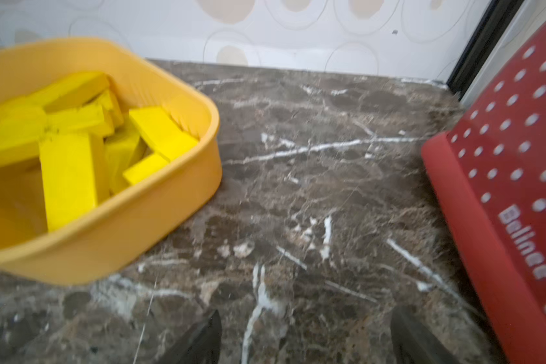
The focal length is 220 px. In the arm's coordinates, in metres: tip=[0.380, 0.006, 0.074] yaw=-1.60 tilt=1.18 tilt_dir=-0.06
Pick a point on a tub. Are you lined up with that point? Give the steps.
Tub: pixel (129, 230)
Where the gripper would land if lowered straight down: (299, 344)
Gap right in the image ~ -0.110 m
Gap up in the image ~ 0.049 m
Image right, in the arm's axes = (cos(yaw), sin(yaw)) = (cos(-1.60), sin(-1.60)) = (-0.029, -1.000)
Image up, in the arm's axes = (-sin(yaw), cos(yaw)) = (1.000, -0.029)
Move = gap right * image right + gap up * image up = -0.110 * (-0.029, -1.000) + 0.049 * (1.000, -0.029) = (0.052, 0.109) m
New position = tip + move = (0.380, 0.006) + (0.052, 0.109) = (0.432, 0.115) m
Length of the move = sqrt(0.052**2 + 0.109**2) = 0.121 m
Lined up (within 0.02 m)? 0.121 >= 0.02, so no
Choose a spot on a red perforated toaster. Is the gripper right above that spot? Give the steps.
Red perforated toaster: pixel (535, 169)
Where the gripper would land if lowered straight down: (299, 344)
Gap right in the image ~ 0.140 m
Gap up in the image ~ 0.076 m
Image right, in the arm's axes = (cos(yaw), sin(yaw)) = (cos(-1.60), sin(-1.60)) = (-0.029, -1.000)
Image up, in the arm's axes = (-sin(yaw), cos(yaw)) = (1.000, -0.029)
Move = gap right * image right + gap up * image up = 0.140 * (-0.029, -1.000) + 0.076 * (1.000, -0.029) = (0.072, -0.142) m
New position = tip + move = (0.380, 0.006) + (0.072, -0.142) = (0.452, -0.136) m
Length of the move = sqrt(0.072**2 + (-0.142)**2) = 0.159 m
Lined up (within 0.02 m)? 0.159 >= 0.02, so no
